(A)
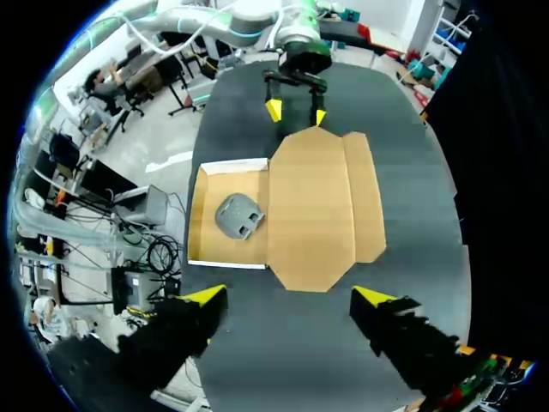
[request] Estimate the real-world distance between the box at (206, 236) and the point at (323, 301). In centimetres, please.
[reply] 25.5
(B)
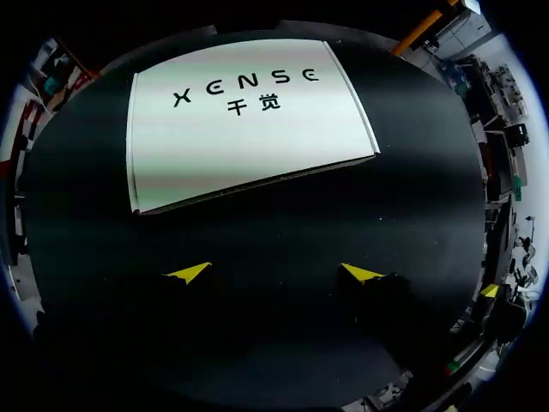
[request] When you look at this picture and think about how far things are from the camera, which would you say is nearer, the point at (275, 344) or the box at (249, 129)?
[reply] box at (249, 129)
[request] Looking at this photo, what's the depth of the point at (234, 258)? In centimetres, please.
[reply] 15.0
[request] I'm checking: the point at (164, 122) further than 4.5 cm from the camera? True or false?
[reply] True
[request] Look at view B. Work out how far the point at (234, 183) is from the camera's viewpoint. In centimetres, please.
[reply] 11.4
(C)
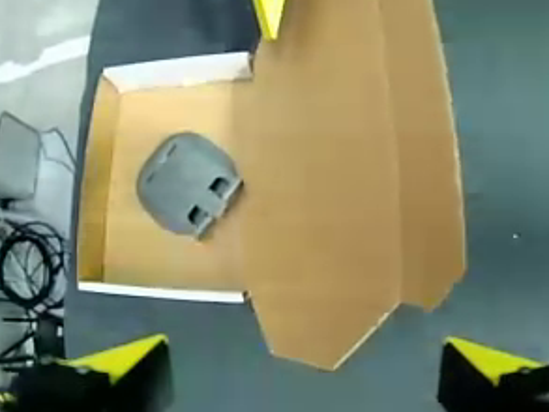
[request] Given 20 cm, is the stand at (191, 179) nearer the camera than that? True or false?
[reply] False
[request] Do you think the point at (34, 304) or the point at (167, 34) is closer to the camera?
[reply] point at (167, 34)
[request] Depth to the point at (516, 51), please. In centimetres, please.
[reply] 33.9
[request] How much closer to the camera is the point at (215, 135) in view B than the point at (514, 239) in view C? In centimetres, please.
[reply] 19.1
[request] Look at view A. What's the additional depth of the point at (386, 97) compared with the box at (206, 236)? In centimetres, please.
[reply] 10.7
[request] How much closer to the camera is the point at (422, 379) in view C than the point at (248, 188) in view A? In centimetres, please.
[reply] 6.5
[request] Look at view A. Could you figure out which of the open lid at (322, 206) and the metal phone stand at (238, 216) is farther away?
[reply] metal phone stand
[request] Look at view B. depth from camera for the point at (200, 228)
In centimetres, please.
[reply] 14.7
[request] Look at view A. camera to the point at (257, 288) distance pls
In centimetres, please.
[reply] 30.8
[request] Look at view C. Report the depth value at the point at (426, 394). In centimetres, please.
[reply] 28.7
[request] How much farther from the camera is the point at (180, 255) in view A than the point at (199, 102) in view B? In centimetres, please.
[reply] 85.1
